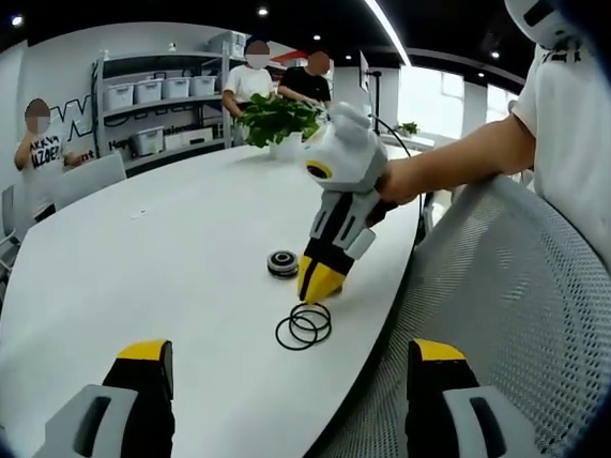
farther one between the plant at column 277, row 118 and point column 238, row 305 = the plant at column 277, row 118
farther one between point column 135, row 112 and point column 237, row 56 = point column 237, row 56
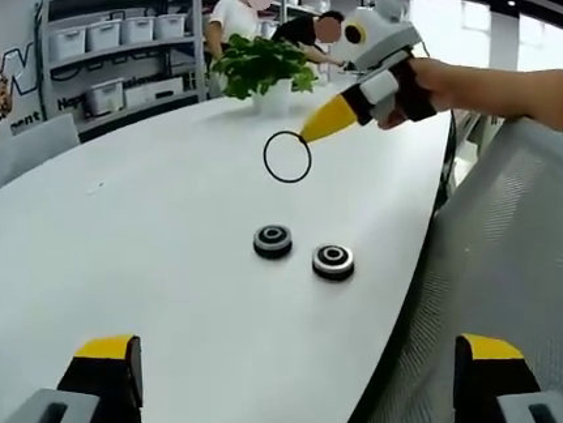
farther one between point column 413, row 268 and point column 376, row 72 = point column 413, row 268
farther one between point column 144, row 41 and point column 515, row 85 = point column 144, row 41
